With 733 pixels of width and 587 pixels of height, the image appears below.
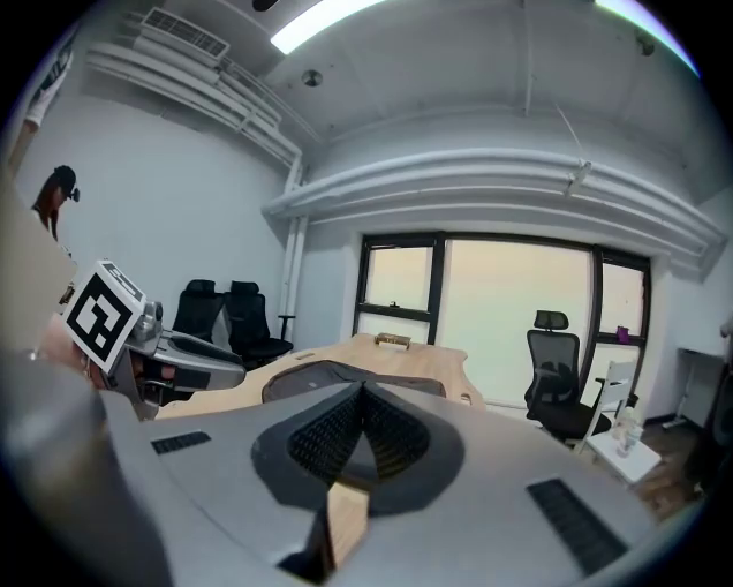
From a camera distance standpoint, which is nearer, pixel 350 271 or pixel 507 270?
pixel 507 270

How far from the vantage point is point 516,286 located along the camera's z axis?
129.1cm

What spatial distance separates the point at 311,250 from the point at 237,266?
34.32 inches

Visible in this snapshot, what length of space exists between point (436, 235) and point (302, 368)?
1.664 metres

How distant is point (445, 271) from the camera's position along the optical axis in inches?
63.37

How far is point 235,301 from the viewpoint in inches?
61.26

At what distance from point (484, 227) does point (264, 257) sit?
7.822 ft

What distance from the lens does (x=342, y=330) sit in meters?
1.837

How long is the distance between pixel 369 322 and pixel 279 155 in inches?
87.77

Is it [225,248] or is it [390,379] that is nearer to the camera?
[390,379]

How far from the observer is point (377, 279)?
6.531ft

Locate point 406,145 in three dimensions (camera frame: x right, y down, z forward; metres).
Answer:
(0.395, -1.471, 1.415)

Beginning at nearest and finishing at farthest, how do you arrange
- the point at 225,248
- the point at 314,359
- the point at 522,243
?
1. the point at 314,359
2. the point at 522,243
3. the point at 225,248

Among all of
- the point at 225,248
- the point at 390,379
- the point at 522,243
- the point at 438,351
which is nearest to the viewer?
the point at 390,379

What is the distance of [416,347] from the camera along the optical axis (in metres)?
1.050

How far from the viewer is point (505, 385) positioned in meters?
1.266

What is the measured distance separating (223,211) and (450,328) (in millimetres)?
2626

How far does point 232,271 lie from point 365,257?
1.513 m

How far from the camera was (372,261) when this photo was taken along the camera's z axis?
2.022m

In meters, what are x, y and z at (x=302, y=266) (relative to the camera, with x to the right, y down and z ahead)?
(-0.795, -0.331, 2.079)

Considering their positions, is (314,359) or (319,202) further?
(319,202)

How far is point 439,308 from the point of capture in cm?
160.8

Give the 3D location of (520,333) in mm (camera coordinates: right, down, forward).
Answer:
(1383, 356, 1242)
